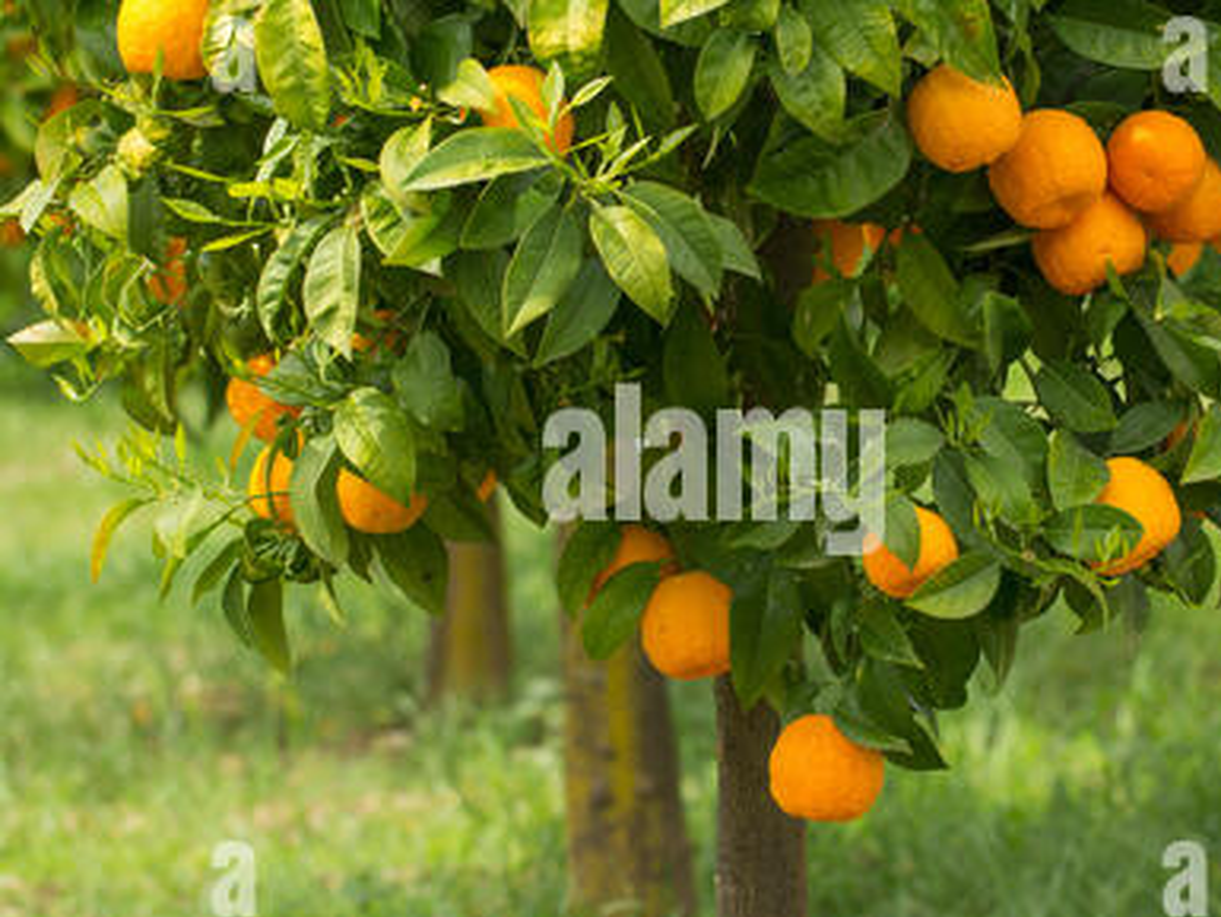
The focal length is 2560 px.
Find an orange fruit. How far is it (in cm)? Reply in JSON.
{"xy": [1051, 169], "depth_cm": 156.3}
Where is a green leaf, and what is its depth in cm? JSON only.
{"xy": [835, 169], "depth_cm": 155.9}
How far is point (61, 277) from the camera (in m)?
1.72
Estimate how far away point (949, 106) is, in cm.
153.9
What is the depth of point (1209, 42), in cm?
157.4
